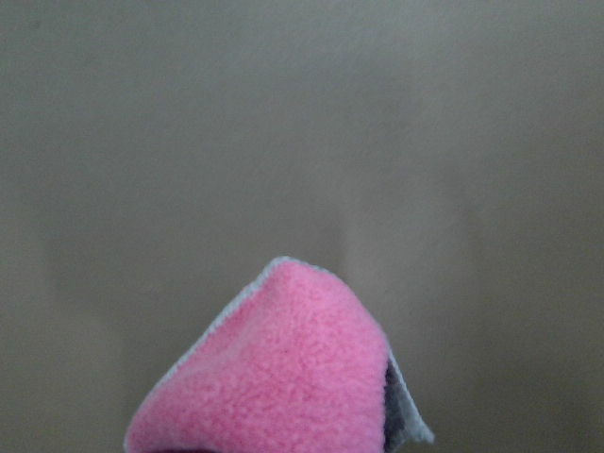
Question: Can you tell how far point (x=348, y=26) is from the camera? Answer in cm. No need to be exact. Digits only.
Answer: 19

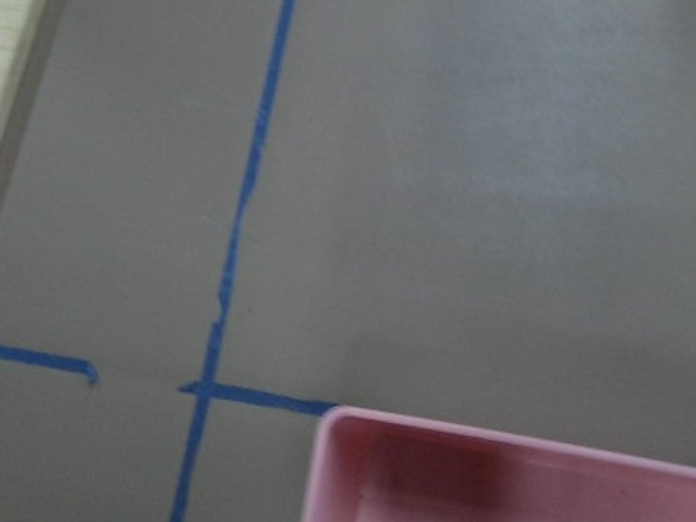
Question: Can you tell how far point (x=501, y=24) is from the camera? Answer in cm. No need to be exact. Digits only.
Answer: 51

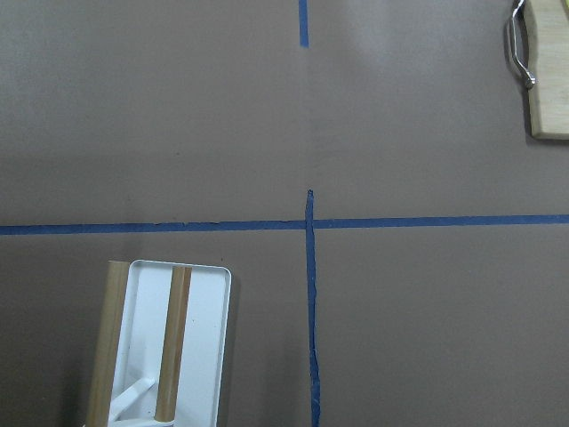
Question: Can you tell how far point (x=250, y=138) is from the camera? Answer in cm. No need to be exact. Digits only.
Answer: 46

